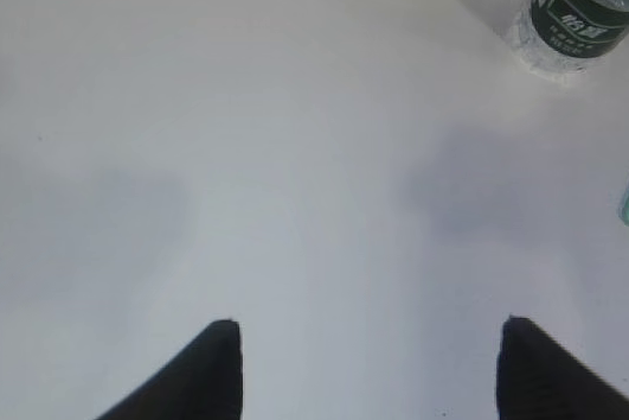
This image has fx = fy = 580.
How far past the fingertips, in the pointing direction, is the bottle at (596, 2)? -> Looks like 20.9cm.
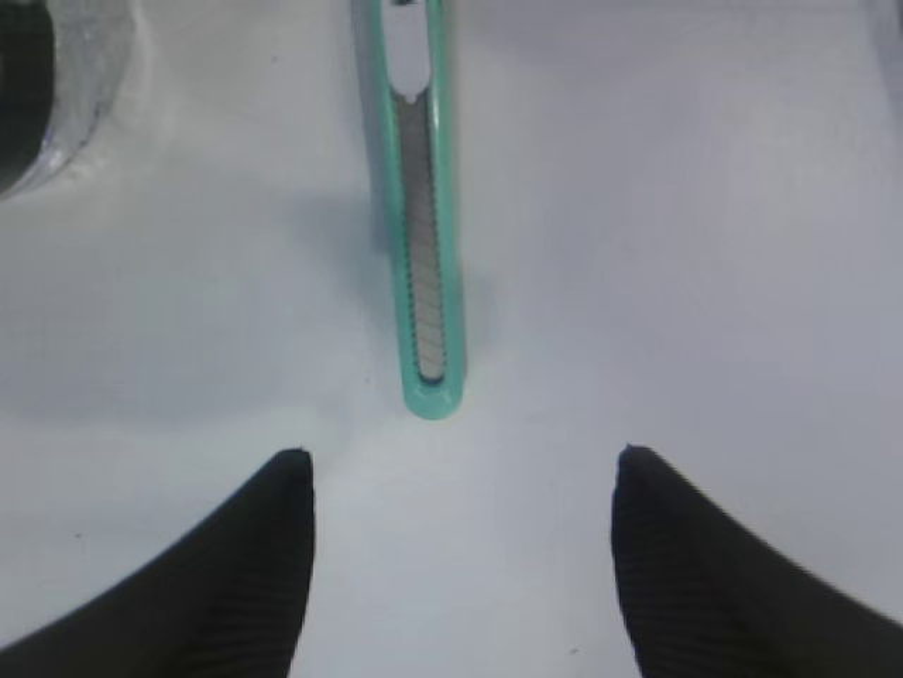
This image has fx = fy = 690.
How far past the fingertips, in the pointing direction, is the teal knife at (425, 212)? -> Looks like 5.1cm.
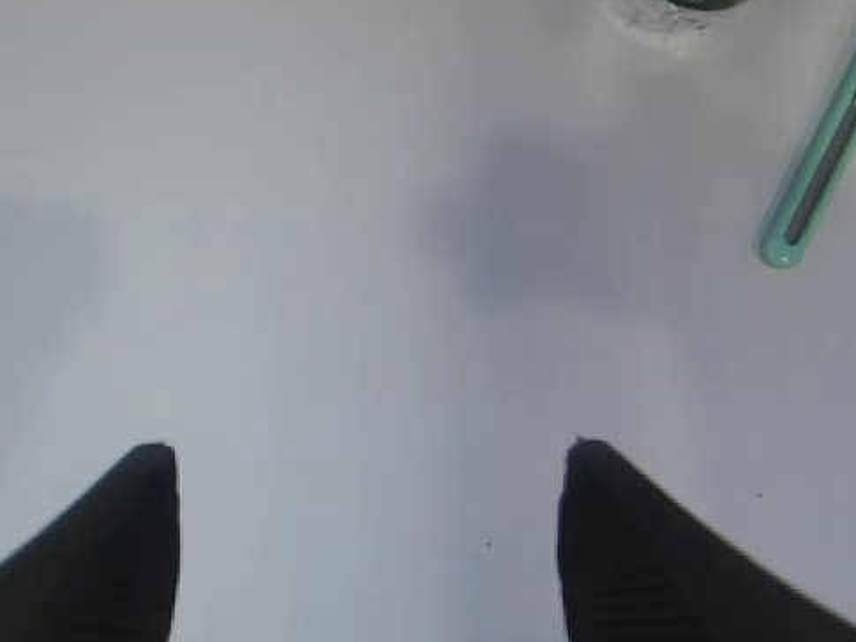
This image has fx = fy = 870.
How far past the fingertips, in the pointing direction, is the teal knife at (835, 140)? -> Looks like 24.9cm.
